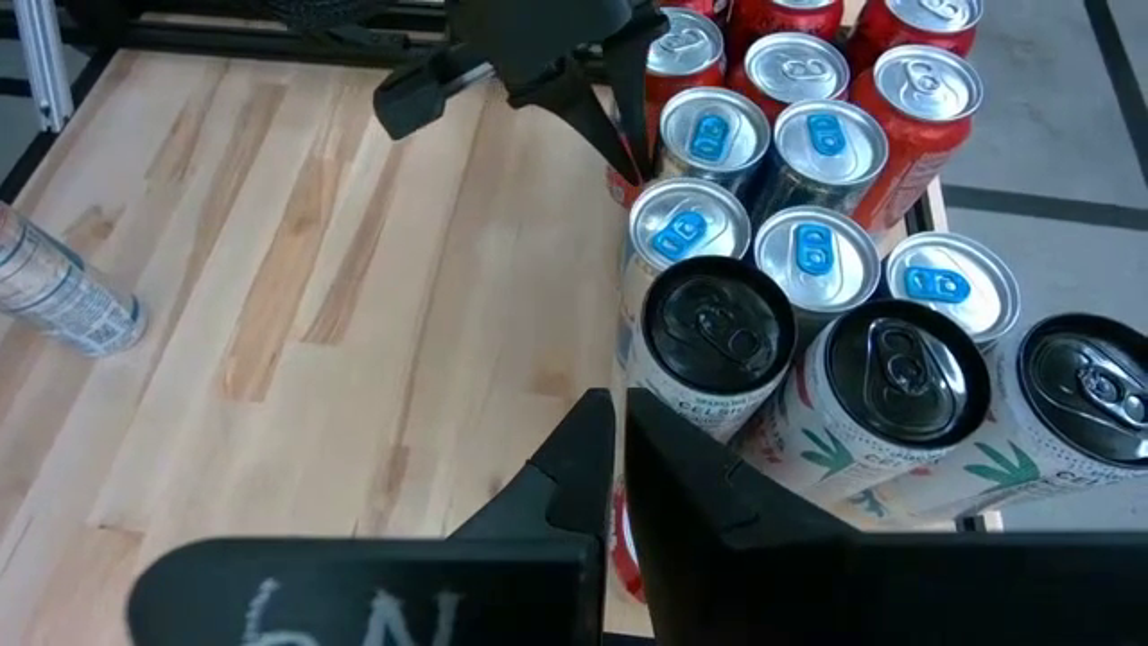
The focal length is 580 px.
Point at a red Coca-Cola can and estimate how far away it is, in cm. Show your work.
Pixel: (919, 90)
Edge pixels: (852, 94), (942, 166)
Apparent size = sqrt((942 - 852)**2 + (166 - 94)**2) = 115 px
True size ~ 6.2 cm
Distance from the camera = focal length * true size / apparent size = 580 * 6.2 / 115 = 31.3 cm
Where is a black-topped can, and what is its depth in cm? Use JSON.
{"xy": [1059, 445], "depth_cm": 18.6}
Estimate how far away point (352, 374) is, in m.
0.417
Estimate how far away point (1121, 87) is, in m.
1.635
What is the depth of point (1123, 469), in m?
0.182
